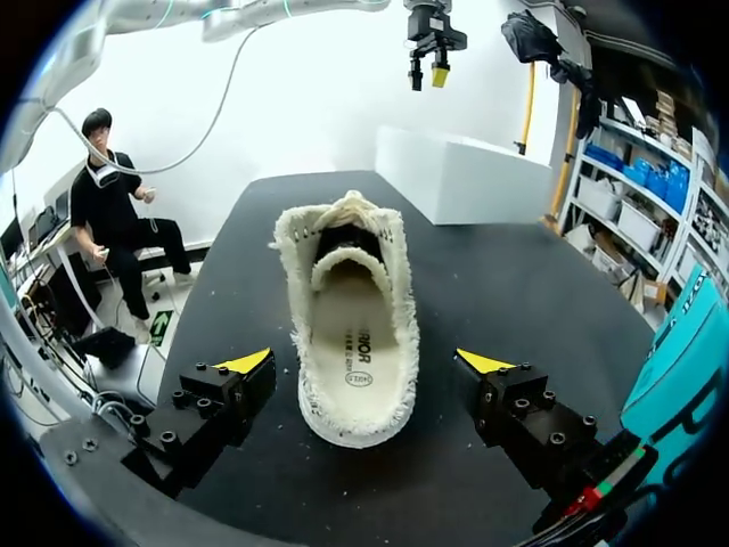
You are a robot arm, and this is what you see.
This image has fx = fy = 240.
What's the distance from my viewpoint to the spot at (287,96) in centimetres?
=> 103.8 cm.
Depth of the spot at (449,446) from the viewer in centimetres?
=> 12.3 cm.
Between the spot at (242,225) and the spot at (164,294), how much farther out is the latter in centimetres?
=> 82.2 cm.
